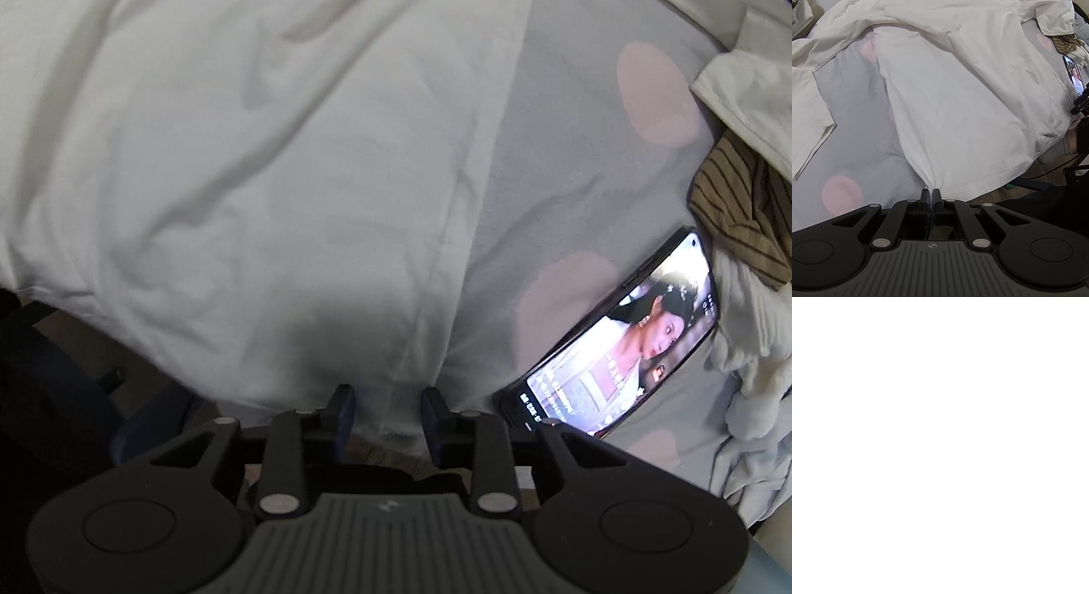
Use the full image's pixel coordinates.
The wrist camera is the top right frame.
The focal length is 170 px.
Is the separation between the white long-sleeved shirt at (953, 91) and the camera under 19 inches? Yes
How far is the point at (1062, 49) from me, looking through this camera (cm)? Around 39.9 centimeters
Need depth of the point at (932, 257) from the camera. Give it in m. Around 0.053 meters
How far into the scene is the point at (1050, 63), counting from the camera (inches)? Around 14.5 inches
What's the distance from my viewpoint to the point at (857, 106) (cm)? Around 25.7 centimeters
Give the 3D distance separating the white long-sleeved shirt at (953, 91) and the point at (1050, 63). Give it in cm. Around 33.0 centimeters
